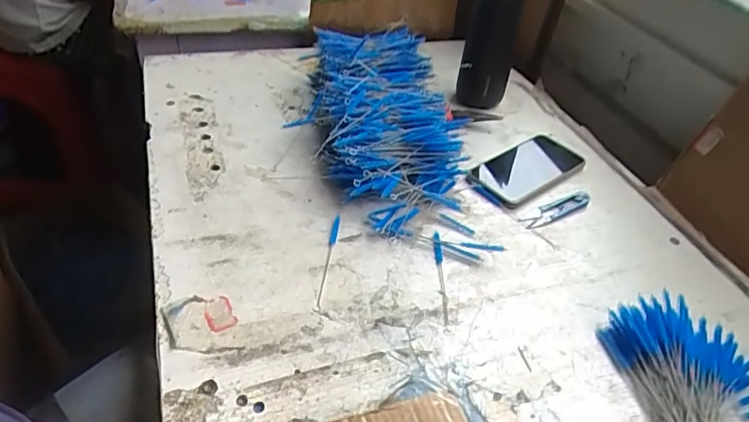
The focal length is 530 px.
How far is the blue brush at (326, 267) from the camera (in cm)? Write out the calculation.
Opposite edges: (338, 214), (318, 310)
Actual span across the line of sight ~ 9.7 cm
Apparent span = sqrt((338 - 318)**2 + (310 - 214)**2) = 98 px
Distance = focal length * actual span / apparent span = 530 * 9.7 / 98 = 52.5 cm
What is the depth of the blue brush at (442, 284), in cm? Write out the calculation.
Opposite edges: (436, 231), (446, 326)
Actual span across the line of sight ~ 9.4 cm
Apparent span = sqrt((446 - 436)**2 + (326 - 231)**2) = 96 px
Distance = focal length * actual span / apparent span = 530 * 9.4 / 96 = 51.9 cm
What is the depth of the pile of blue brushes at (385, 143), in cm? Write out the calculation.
Opposite edges: (392, 28), (392, 234)
Actual span across the line of sight ~ 26.2 cm
Apparent span = 234 - 28 = 206 px
Distance = focal length * actual span / apparent span = 530 * 26.2 / 206 = 67.4 cm
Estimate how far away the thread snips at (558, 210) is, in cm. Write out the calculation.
Opposite edges: (518, 221), (588, 194)
Actual span across the line of sight ~ 8.8 cm
Apparent span = sqrt((588 - 518)**2 + (221 - 194)**2) = 75 px
Distance = focal length * actual span / apparent span = 530 * 8.8 / 75 = 62.2 cm
